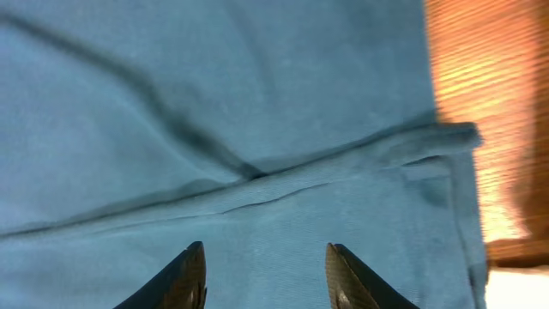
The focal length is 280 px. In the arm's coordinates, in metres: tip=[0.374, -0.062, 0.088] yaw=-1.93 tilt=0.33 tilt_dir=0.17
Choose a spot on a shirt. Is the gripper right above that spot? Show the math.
Shirt: pixel (256, 185)
Where the gripper would land: (297, 184)
Offset right in the image ≈ -0.029 m
Offset up in the image ≈ -0.002 m
Image right, in the arm's axes = (cos(yaw), sin(yaw)) = (cos(-1.93), sin(-1.93)) = (-0.352, -0.936)
Image up, in the arm's axes = (-sin(yaw), cos(yaw)) = (0.936, -0.352)
Move = offset right × image right + offset up × image up = -0.029 × (-0.352, -0.936) + (-0.002) × (0.936, -0.352) = (0.008, 0.028) m
Target = tip + move = (0.374, -0.062) + (0.008, 0.028) = (0.382, -0.034) m
Length of the move = √(0.008² + 0.028²) = 0.029 m
Lined up (within 0.02 m)? 0.029 ≥ 0.02, so no
